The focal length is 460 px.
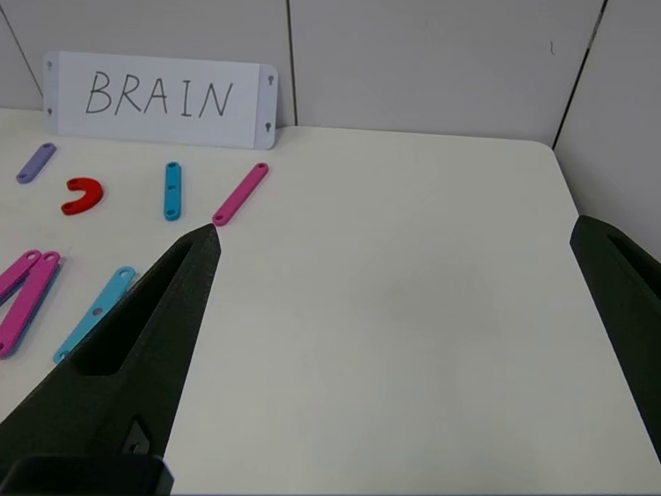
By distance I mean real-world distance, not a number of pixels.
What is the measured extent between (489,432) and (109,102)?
659 millimetres

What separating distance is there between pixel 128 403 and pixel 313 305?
383 mm

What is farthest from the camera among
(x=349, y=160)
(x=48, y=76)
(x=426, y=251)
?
(x=48, y=76)

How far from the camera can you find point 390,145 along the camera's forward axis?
67.1 cm

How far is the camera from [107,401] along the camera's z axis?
76mm

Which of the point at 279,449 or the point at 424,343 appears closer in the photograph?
the point at 279,449

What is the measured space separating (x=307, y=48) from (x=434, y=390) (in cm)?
48.1

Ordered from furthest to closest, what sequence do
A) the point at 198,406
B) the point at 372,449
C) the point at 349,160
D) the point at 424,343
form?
the point at 349,160
the point at 424,343
the point at 198,406
the point at 372,449

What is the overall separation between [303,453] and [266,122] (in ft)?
1.515

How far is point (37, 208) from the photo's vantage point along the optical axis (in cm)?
58.4

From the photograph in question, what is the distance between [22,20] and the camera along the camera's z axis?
2.181 ft

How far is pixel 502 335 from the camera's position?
1.399 feet

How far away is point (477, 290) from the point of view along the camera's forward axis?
18.48 inches

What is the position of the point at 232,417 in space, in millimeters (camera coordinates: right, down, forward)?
(-79, 139, 380)

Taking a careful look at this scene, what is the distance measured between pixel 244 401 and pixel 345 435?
90 mm

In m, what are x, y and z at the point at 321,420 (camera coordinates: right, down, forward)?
(-0.007, 0.140, 0.373)

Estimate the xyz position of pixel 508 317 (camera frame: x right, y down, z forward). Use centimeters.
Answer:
(17.6, 6.9, 44.2)

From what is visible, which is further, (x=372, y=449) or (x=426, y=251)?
(x=426, y=251)

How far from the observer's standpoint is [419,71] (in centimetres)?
63.3

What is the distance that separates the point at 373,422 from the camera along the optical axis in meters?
0.370

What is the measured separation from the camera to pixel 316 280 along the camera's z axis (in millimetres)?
486

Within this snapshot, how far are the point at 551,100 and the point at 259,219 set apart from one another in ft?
1.452

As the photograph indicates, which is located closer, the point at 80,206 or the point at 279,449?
the point at 279,449
